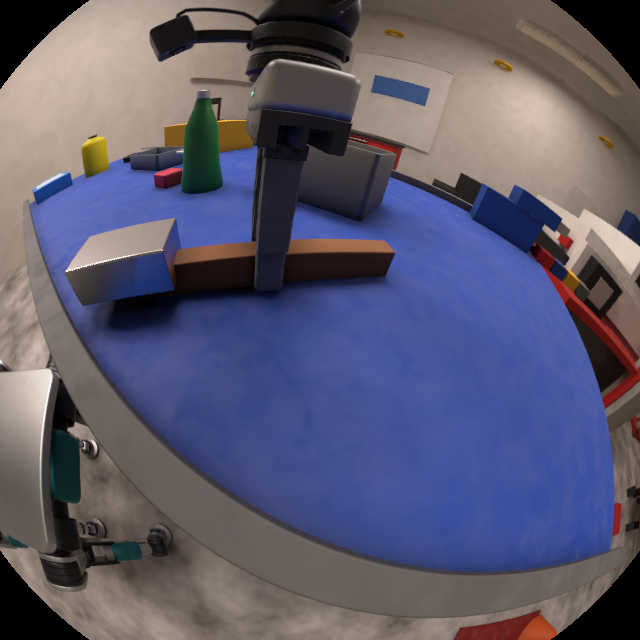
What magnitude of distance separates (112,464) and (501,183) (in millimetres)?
7120

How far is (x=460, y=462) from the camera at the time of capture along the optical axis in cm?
13.3

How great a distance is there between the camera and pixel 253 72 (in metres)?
0.084

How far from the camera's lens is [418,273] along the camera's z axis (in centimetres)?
29.0

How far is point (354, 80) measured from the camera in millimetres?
71

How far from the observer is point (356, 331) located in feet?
0.664

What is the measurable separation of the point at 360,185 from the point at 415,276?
0.165 m

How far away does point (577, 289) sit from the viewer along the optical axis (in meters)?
0.507

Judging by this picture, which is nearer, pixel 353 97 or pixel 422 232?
pixel 353 97

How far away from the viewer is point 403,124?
12.814ft

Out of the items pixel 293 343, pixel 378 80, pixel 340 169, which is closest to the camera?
pixel 293 343

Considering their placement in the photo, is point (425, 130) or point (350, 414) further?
point (425, 130)

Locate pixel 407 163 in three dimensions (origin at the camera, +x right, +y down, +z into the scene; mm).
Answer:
(2109, -3772, 4602)

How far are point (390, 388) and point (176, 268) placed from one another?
0.653 ft

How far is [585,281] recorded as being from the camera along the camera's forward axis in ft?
2.525

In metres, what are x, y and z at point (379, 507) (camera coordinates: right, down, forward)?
(0.036, 0.113, 0.109)

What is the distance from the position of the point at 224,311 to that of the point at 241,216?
19.5cm

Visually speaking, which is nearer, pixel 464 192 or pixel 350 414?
pixel 350 414

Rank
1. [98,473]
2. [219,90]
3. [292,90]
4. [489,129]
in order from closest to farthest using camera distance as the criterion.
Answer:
[292,90], [98,473], [219,90], [489,129]

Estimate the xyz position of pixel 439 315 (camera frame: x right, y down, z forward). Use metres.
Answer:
(0.132, -0.005, 0.240)

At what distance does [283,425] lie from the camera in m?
0.138

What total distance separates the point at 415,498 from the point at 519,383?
0.603ft

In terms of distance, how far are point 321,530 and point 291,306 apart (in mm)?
174
